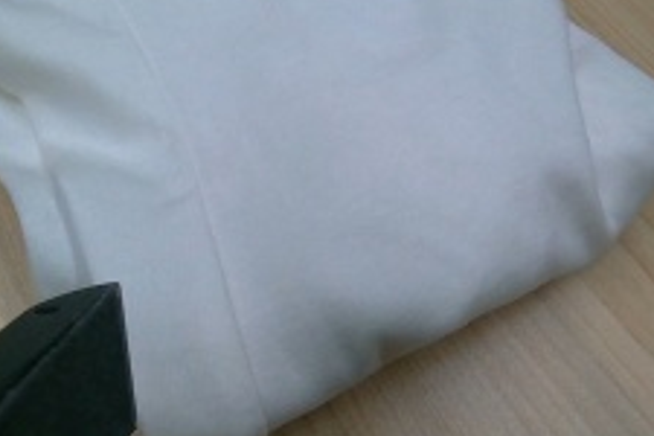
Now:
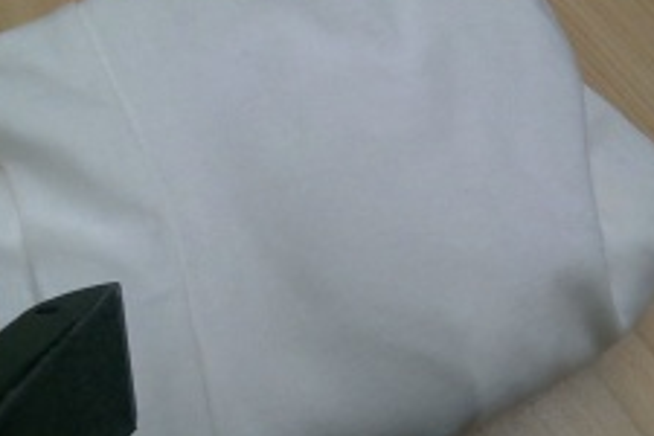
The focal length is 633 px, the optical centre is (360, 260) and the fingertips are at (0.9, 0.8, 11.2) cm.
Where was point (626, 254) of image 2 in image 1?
[611, 158]
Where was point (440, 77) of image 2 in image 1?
[431, 1]
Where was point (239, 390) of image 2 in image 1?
[255, 275]
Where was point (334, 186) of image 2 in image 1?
[336, 98]
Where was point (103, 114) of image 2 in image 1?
[115, 43]
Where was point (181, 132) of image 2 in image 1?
[190, 56]
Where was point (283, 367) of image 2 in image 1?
[294, 254]
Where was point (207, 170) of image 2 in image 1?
[216, 89]
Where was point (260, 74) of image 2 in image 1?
[262, 2]
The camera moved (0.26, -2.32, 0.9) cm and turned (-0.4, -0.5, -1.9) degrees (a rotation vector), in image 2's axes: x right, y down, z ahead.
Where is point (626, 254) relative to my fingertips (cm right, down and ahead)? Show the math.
Match in image 1: (611, 158)
Lens distortion: small
Without the rotation = (611, 158) rotated by (0.4, 0.5, 1.9) degrees = (621, 162)
Disparity in y = 162 − 254 = -92 px
Pixels from centre = 162 − 260 = -98 px
Depth = (focal length × move down − pixels from centre × move ahead) / disparity = (633 × (-2.32) − (-98) × 0.9) / (-92) = (-1468.56 − (-88.2)) / (-92) = -1380.36 / (-92) = 15.0 cm
Right of the camera = (x − centre x) × depth / focal length = (626 − 360) × 15.0 / 633 = 6.3 cm
Down from the camera = (y − centre y) × depth / focal length = (254 − 260) × 15.0 / 633 = -0.1 cm
Offset = (right, down, depth) − fingertips = (6.3, -0.1, 15.0) − (0.9, 0.8, 11.2) = (5.4, -0.9, 3.8) cm
Between the fingers? no
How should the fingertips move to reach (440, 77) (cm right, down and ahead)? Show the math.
Match in image 1: (431, 1)
Lens distortion: small
Without the rotation = (431, 1) rotated by (0.4, 0.5, 1.9) degrees = (445, -2)
Disparity in y = -2 − 77 = -79 px
Pixels from centre = -2 − 260 = -262 px
Depth = (focal length × move down − pixels from centre × move ahead) / disparity = (633 × (-2.32) − (-262) × 0.9) / (-79) = (-1468.56 − (-235.8)) / (-79) = -1232.76 / (-79) = 15.6 cm
Right of the camera = (x − centre x) × depth / focal length = (440 − 360) × 15.6 / 633 = 2.0 cm
Down from the camera = (y − centre y) × depth / focal length = (77 − 260) × 15.6 / 633 = -4.5 cm
Offset = (right, down, depth) − fingertips = (2.0, -4.5, 15.6) − (0.9, 0.8, 11.2) = (1.1, -5.3, 4.4) cm
Between the fingers? no
